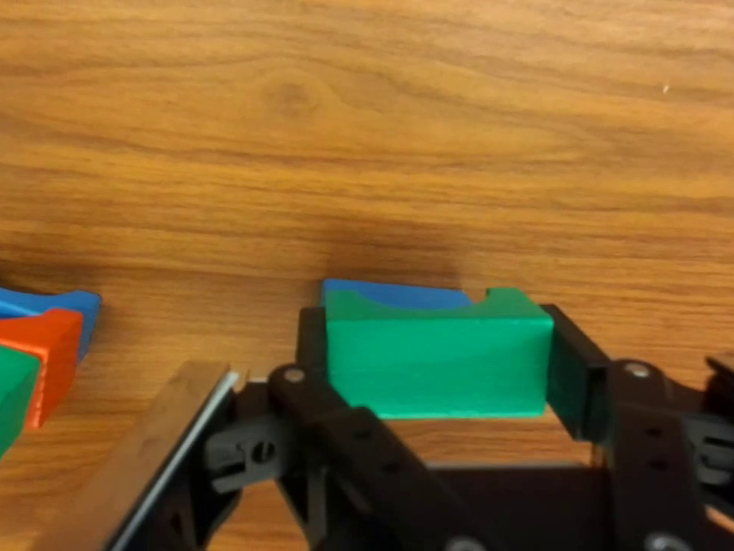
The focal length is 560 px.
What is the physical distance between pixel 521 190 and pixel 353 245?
68 mm

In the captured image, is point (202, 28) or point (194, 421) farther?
point (202, 28)

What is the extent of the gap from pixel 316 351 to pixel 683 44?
18.2cm

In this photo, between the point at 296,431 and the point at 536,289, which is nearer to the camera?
the point at 296,431

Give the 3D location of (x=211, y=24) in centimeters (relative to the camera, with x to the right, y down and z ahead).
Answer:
(-5.6, -9.0, 20.0)

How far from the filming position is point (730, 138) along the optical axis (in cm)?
22.2

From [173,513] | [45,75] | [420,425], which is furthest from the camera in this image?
[420,425]

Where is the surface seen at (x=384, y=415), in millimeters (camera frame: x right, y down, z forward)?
(5, 39, 155)

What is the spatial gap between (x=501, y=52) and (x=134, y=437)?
18.1 cm

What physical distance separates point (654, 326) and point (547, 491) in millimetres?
174

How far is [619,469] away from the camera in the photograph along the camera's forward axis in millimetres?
90

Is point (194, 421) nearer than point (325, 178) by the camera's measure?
Yes

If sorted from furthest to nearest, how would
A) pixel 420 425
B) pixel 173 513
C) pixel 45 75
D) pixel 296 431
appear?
pixel 420 425 → pixel 45 75 → pixel 296 431 → pixel 173 513

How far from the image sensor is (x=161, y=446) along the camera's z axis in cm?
9.5

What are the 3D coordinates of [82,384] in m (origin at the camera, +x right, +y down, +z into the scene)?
(-0.121, 0.047, 0.234)

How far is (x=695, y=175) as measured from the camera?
0.22 meters

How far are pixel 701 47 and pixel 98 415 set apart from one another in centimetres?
28.2

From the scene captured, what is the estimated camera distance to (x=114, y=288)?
0.22 metres

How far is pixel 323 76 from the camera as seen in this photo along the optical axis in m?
0.20

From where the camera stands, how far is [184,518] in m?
0.09

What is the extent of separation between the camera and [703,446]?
0.12 m

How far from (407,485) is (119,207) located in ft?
0.57

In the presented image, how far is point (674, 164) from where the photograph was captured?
221 mm
